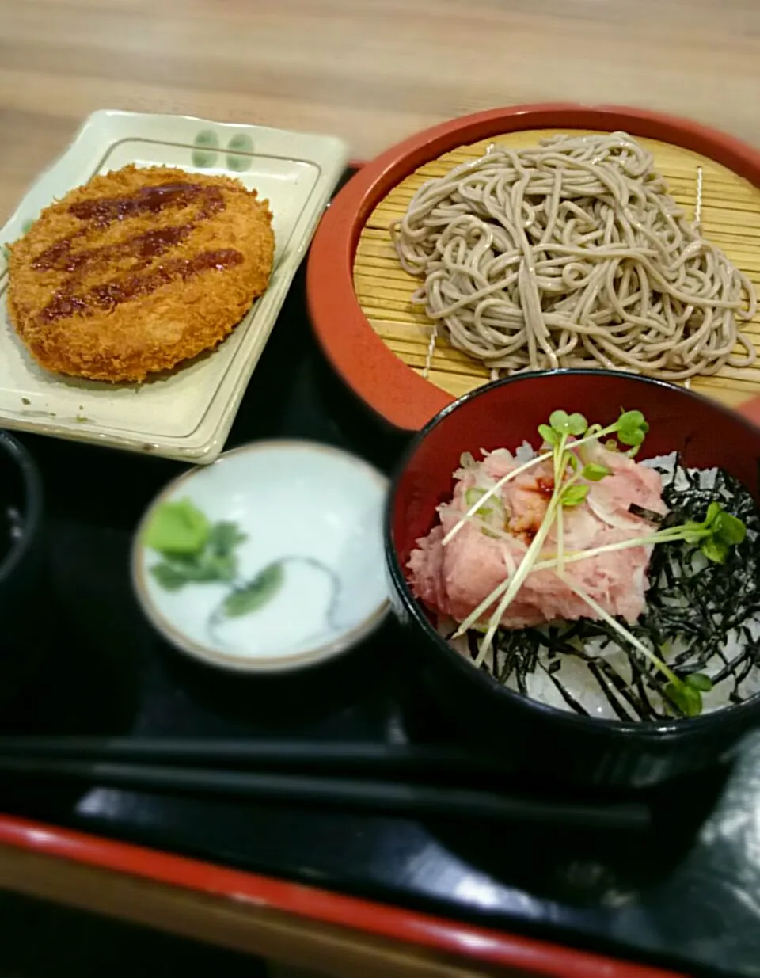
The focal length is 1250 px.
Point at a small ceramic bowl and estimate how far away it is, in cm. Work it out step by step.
Position in the image: (269, 558)
Edge pixels: (150, 619), (385, 498)
Size in pixels = √((385 − 150)² + (619 − 498)²) = 264 px
Actual size ≈ 9.7 cm
Depth = focal length × actual size / size in pixels = 1250 × 9.7 / 264 = 45.9 cm
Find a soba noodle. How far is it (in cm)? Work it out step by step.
Position in the image: (573, 262)
Edge pixels: (406, 215), (752, 315)
Size in pixels = √((752 − 406)² + (315 − 215)²) = 360 px
Actual size ≈ 15.3 cm
Depth = focal length × actual size / size in pixels = 1250 × 15.3 / 360 = 53.1 cm
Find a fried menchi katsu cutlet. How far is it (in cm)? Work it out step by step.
Position in the image: (139, 271)
Edge pixels: (13, 321), (270, 218)
Size in pixels = √((270 − 13)² + (321 − 218)²) = 277 px
Actual size ≈ 11.6 cm
Depth = focal length × actual size / size in pixels = 1250 × 11.6 / 277 = 52.3 cm
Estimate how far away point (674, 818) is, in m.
0.401
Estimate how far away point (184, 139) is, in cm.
61.1
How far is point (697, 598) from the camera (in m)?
0.411
